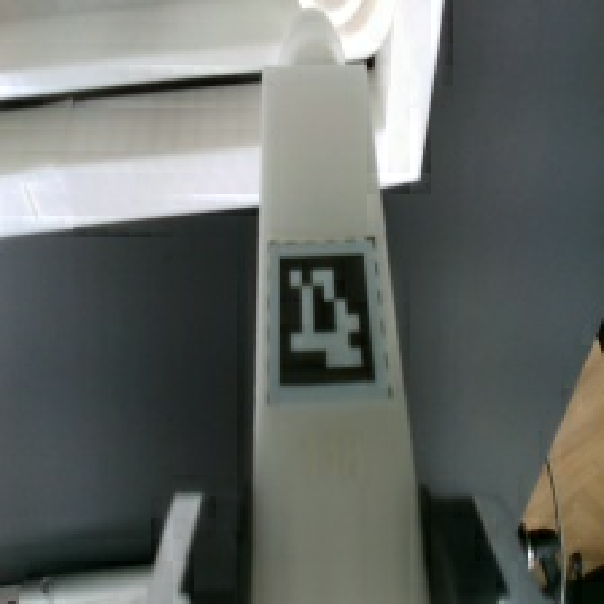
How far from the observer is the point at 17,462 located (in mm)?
339

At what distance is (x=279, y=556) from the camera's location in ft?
0.23

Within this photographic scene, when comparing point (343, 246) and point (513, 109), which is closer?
point (343, 246)

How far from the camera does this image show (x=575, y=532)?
2.66m

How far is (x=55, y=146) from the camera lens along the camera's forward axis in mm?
201

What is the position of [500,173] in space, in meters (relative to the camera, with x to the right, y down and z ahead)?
(0.116, -0.041, 0.255)

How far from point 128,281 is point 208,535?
0.720 feet

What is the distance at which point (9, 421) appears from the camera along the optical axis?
0.32 metres

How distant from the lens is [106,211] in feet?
0.68

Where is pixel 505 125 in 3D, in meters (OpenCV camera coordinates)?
(0.112, -0.054, 0.241)

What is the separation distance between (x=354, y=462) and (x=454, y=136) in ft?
0.63

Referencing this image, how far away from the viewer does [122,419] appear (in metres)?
0.33

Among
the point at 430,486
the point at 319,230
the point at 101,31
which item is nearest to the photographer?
the point at 319,230

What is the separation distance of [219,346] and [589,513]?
9.698 feet

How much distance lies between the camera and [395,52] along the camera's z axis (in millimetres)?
185

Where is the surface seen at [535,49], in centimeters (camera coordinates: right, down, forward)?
(11.9, -7.2, 22.3)

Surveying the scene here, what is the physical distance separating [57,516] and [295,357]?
1.253 ft

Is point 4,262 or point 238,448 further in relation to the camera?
point 238,448

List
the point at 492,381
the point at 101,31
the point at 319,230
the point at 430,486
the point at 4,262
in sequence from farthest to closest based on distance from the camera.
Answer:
the point at 430,486 → the point at 492,381 → the point at 4,262 → the point at 101,31 → the point at 319,230

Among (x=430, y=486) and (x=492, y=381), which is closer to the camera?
(x=492, y=381)

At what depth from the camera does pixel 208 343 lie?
29.9 cm

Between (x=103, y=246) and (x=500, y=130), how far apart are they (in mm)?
234

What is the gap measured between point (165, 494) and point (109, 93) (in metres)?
0.23
